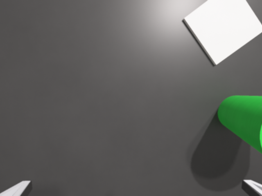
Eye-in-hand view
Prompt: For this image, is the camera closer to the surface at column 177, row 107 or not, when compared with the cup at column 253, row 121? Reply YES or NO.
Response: NO.

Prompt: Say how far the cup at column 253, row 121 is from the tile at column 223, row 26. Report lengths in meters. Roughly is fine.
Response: 0.14 metres.

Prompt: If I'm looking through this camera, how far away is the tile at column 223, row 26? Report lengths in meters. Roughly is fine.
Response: 0.29 metres.

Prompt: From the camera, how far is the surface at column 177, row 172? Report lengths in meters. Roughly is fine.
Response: 0.32 metres.

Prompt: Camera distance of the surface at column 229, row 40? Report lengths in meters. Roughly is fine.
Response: 0.30 metres.

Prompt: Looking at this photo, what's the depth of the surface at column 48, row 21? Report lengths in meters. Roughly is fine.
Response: 0.28 metres.

